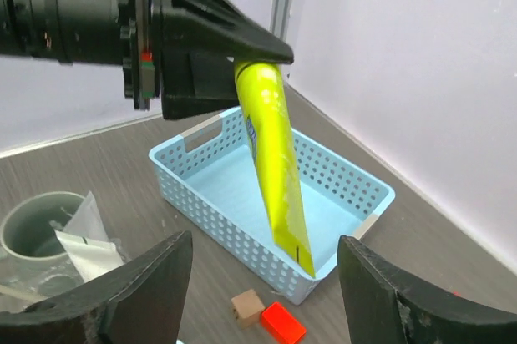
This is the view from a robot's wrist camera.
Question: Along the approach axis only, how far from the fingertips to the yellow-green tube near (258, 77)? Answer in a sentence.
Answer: In the gripper's forward direction, the gap from the tips to the yellow-green tube near (258, 77) measures 0.106 m.

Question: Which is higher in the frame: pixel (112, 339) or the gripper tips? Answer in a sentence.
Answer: In the frame, the gripper tips appear higher than pixel (112, 339).

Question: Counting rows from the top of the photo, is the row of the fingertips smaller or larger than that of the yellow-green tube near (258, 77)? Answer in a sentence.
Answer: The row number is larger for the fingertips.

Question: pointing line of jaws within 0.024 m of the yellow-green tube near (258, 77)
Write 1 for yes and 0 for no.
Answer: 1

